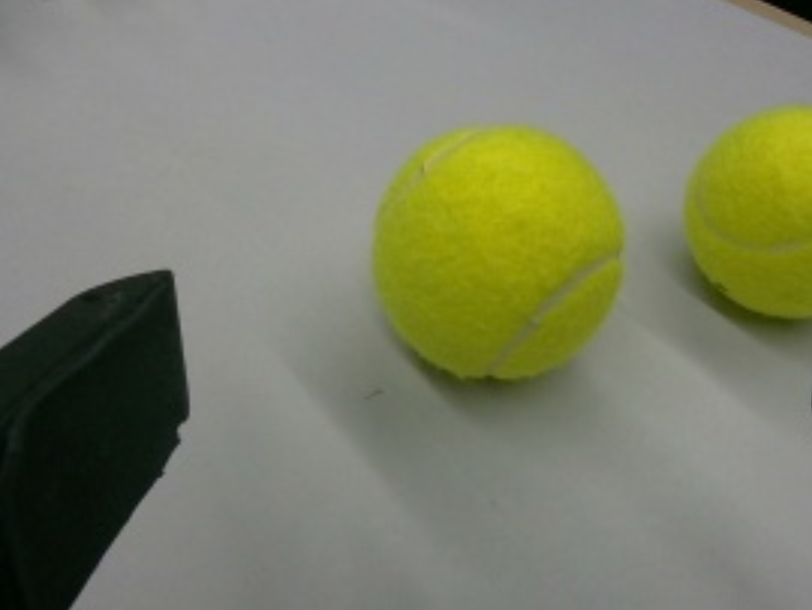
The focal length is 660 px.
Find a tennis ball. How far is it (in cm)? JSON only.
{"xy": [500, 220], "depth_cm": 14.4}
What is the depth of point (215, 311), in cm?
19.1
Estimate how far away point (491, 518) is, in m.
0.157
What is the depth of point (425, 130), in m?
0.275
